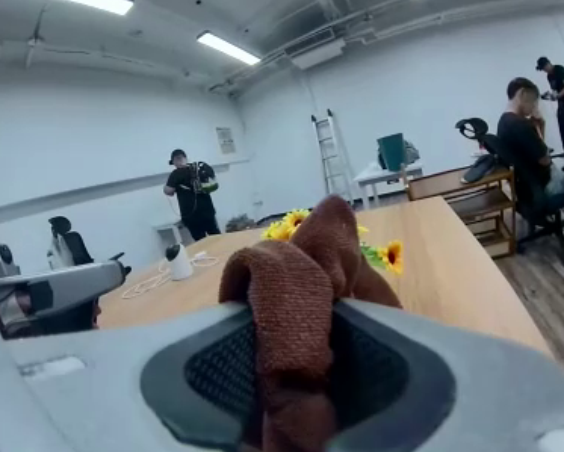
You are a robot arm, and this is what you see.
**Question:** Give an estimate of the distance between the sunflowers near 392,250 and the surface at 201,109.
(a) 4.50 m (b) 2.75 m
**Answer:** a

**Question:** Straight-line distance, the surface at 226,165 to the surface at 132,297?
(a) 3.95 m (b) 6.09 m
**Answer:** a

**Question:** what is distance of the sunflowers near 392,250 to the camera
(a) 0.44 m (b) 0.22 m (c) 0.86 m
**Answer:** b

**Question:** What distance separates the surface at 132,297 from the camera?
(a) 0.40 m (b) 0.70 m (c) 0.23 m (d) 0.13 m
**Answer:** b

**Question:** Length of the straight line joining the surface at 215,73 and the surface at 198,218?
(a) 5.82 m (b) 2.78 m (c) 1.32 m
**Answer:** b

